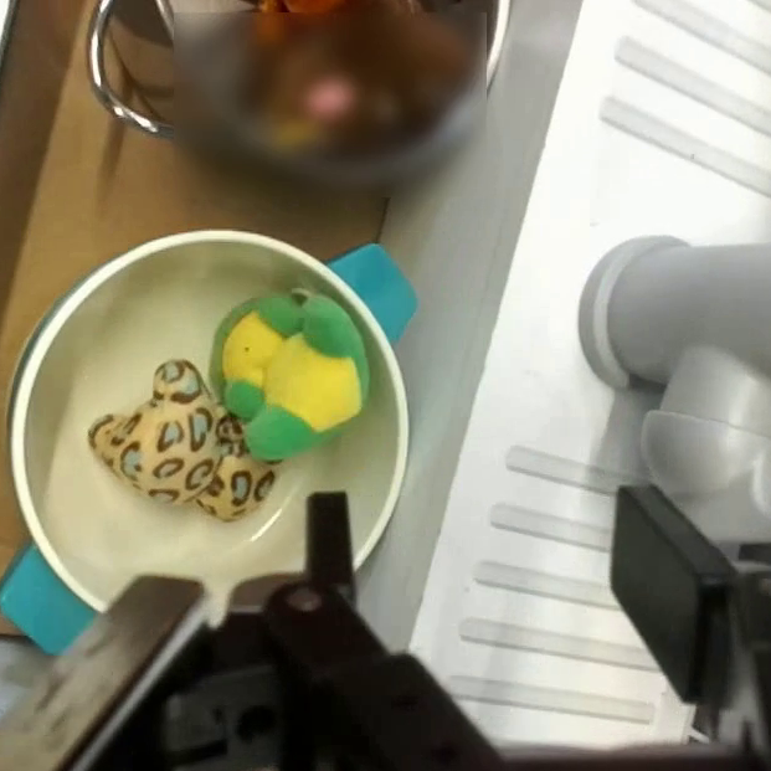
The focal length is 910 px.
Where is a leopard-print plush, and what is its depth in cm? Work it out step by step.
Pixel: (171, 445)
Edge pixels: (141, 405), (239, 517)
Size in the image = sqrt((239 - 141)^2 + (517 - 405)^2) = 149 px
Physical size ≈ 5.0 cm
Distance from the camera = focal length * physical size / size in the image = 910 * 5.0 / 149 = 30.5 cm
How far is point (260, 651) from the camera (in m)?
0.12
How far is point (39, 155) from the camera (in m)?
0.29
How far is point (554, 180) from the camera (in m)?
0.27
